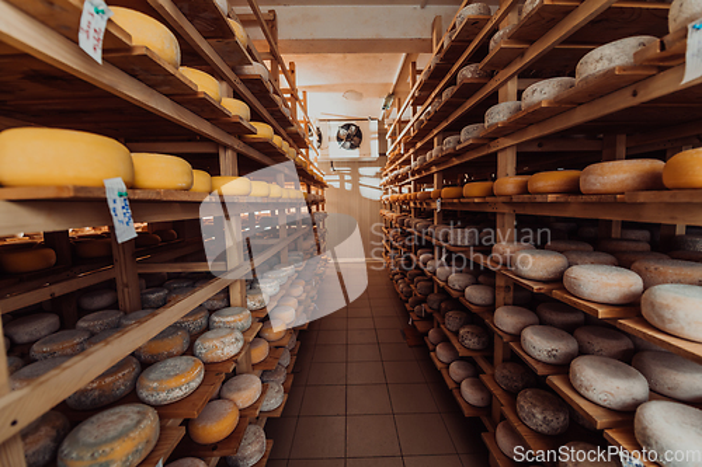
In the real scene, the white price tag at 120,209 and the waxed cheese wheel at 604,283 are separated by 53.2 inches, point to point.
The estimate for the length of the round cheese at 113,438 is 10.2 inches.
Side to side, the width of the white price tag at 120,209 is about 1.6 inches.
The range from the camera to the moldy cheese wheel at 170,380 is 41.6 inches.
